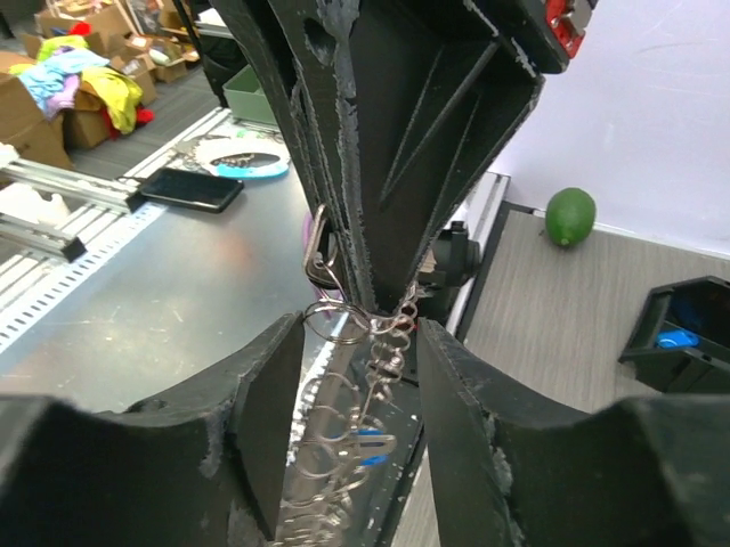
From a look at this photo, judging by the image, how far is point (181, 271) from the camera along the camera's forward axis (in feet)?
1.908

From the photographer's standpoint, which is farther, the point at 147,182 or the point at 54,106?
the point at 54,106

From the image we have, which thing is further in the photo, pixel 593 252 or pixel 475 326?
pixel 593 252

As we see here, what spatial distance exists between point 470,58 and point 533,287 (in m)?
0.490

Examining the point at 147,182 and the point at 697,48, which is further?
the point at 147,182

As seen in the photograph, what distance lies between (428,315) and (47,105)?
241.1 cm

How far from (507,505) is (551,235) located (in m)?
0.586

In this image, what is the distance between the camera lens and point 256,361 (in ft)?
0.329

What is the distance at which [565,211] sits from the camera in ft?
1.894

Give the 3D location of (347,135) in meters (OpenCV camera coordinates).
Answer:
(-0.004, -0.031, 0.099)

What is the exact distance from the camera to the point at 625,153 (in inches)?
24.23

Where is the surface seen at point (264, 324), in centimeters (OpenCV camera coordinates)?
(-12.0, 6.0, 52.2)

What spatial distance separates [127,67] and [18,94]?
0.786 meters

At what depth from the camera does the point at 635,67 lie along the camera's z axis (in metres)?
0.543

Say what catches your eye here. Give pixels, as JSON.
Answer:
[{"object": "keyring", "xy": [338, 450]}]

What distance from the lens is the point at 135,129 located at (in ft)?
8.192

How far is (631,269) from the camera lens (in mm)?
575

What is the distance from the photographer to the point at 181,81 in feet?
9.622
